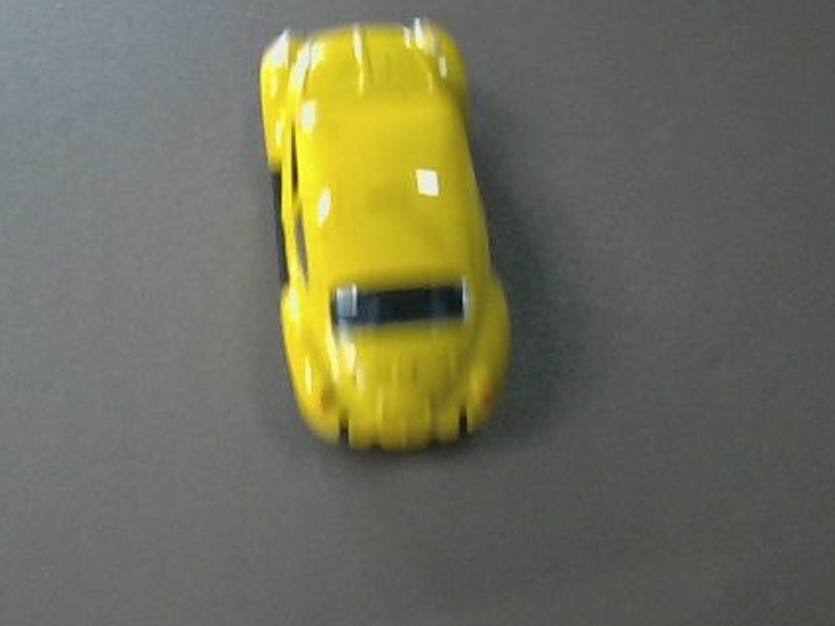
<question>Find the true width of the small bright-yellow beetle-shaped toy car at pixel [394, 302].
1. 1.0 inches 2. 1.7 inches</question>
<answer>2</answer>
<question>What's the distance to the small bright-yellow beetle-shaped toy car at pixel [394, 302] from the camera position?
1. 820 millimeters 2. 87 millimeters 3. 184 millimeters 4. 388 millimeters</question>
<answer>3</answer>
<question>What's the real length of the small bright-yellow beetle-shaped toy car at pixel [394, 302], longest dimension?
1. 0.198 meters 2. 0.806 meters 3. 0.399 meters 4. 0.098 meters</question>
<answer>4</answer>
